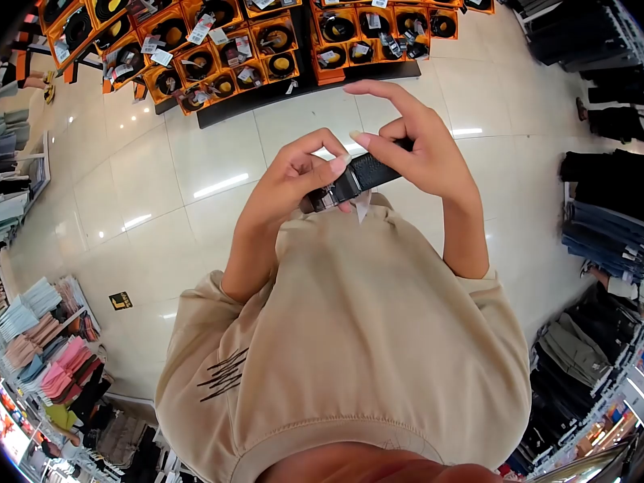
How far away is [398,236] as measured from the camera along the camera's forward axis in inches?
18.40

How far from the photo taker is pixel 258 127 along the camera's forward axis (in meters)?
1.293

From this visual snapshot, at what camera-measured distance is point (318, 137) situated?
0.756ft

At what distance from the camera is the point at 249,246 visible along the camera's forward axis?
0.934ft

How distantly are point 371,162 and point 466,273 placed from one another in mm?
220

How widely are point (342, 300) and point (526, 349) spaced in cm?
26.5

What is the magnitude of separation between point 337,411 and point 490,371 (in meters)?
0.178

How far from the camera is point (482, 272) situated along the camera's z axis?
31.7 cm

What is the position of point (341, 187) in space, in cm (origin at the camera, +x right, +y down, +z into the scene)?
(2.1, -5.8, 26.4)

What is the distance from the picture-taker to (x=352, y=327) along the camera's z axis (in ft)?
0.829

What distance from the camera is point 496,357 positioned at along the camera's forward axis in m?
0.215

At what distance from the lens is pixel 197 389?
0.191 m

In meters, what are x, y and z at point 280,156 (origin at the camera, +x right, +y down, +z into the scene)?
(-0.042, -0.087, 0.242)

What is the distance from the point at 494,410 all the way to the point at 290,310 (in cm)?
25.2

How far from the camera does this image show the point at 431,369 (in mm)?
205

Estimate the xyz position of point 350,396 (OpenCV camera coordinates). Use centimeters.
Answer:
(2.4, 13.3, 18.2)

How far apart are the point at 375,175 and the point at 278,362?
0.206m
